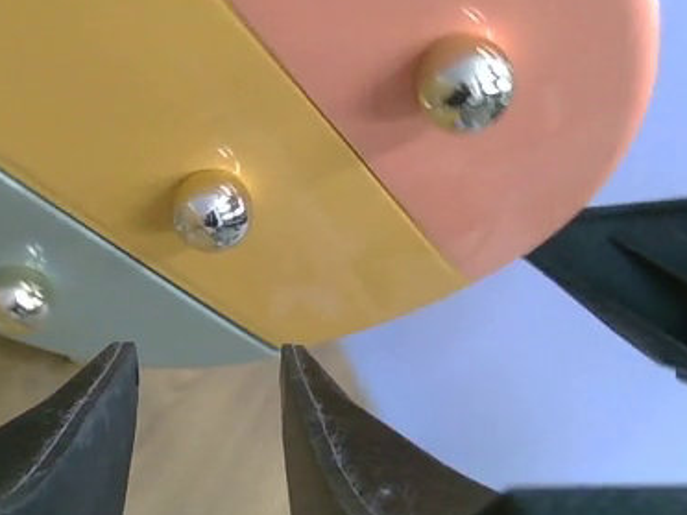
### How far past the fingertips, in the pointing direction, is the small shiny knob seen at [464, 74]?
Roughly 6.1 centimeters

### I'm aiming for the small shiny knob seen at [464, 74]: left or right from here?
Right

